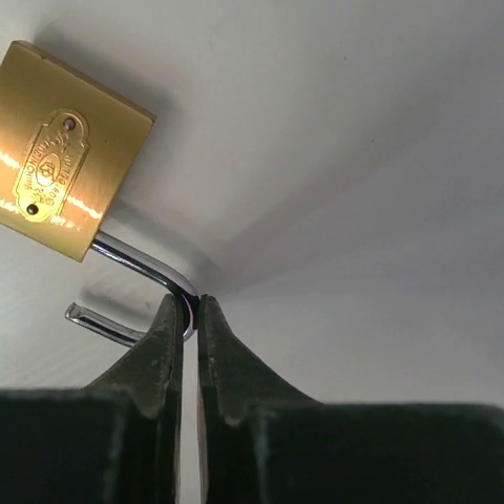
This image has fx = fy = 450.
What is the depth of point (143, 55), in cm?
11.9
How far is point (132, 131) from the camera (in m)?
0.113
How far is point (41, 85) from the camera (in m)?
0.108
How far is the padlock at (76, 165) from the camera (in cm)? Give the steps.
Actual span: about 4.5 cm
Endpoints: (33, 239), (118, 95)
Span in pixels = sqrt((118 - 33)^2 + (239 - 95)^2) = 167 px
Depth = focal length * actual span / span in pixels = 450 * 4.5 / 167 = 12.1 cm
